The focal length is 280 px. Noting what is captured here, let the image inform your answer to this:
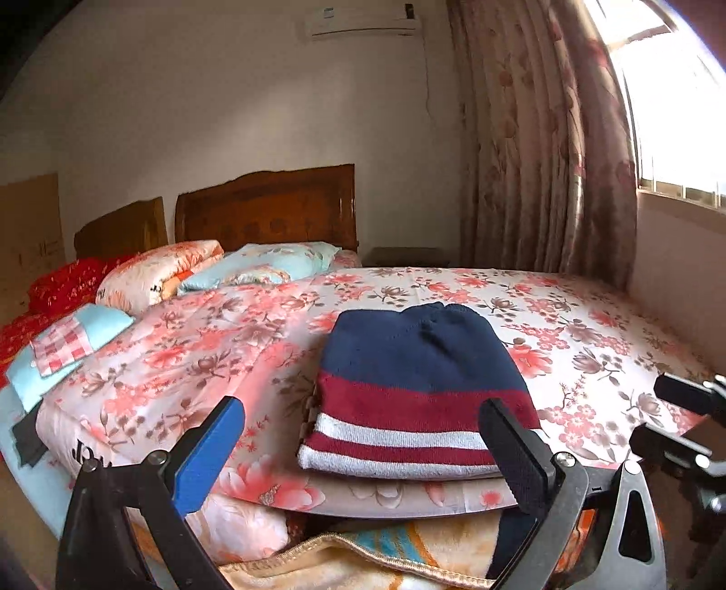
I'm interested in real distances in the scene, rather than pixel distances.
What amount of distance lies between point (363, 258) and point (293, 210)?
601mm

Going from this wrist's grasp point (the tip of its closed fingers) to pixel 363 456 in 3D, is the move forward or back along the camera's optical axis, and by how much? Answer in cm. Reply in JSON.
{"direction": "forward", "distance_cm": 5.5}

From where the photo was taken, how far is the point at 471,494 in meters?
0.167

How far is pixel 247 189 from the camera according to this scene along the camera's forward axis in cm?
170.6

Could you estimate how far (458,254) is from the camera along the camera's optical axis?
1943 mm

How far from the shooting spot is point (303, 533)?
18.8 cm

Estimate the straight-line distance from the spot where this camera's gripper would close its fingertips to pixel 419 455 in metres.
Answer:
0.096

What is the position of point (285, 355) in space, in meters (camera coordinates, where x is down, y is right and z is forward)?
(0.054, -0.098, 0.353)

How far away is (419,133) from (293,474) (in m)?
2.041

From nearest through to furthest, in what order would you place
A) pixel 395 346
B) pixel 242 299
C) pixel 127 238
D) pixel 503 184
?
pixel 395 346
pixel 242 299
pixel 503 184
pixel 127 238

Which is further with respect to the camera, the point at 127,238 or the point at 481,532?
the point at 127,238

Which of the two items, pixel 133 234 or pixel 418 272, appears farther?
pixel 133 234

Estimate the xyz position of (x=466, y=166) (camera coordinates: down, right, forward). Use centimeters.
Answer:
(-97.6, 70.4, 155.5)

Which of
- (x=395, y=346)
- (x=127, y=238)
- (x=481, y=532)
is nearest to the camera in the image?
(x=481, y=532)

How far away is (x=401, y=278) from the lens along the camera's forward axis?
24.28 inches

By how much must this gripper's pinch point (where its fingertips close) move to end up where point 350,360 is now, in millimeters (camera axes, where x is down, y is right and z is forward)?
(10, -9, 136)

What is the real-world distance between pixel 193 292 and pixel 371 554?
2.166 feet

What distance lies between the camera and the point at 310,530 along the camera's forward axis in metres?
0.191

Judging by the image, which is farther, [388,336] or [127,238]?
[127,238]

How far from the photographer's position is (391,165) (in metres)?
1.726

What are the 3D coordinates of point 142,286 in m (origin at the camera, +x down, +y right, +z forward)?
(-0.120, -0.930, 0.917)

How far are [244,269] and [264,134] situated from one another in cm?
126.0

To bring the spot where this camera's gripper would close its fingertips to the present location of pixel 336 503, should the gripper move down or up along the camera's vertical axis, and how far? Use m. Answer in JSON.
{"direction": "down", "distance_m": 0.104}

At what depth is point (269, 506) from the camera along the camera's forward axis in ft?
0.548

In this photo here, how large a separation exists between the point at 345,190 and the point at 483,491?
1.901 meters

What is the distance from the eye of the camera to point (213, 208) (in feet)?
5.644

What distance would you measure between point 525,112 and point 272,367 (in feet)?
3.839
